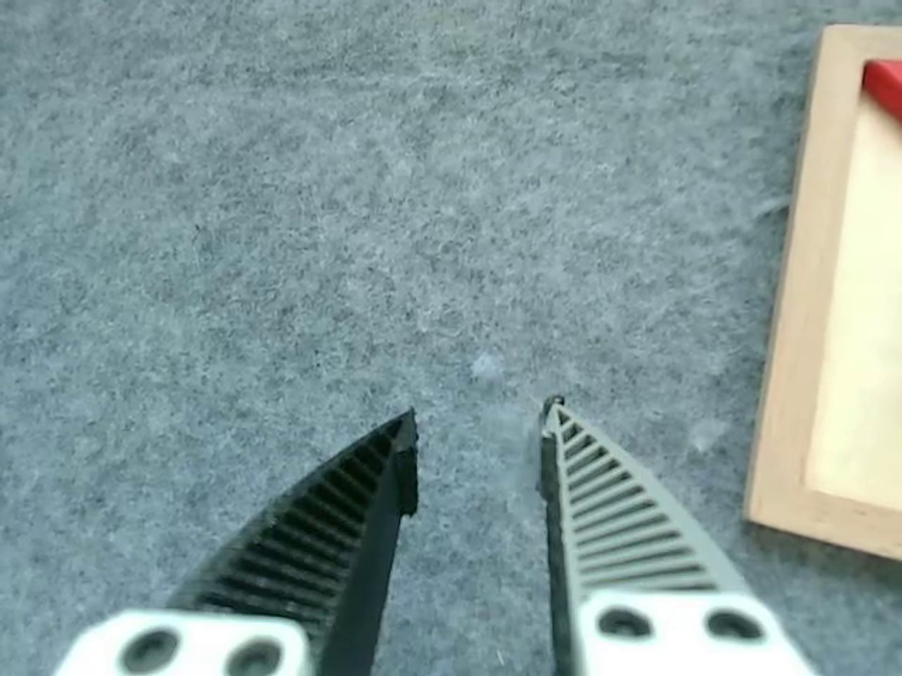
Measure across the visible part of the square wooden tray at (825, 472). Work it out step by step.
Actual span ≈ 11.6 cm
Edge pixels: (823, 33), (823, 538)
Apparent span = 538 - 33 = 505 px
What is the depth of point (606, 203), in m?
0.17
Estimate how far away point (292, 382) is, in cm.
17.7
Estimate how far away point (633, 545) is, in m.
0.09
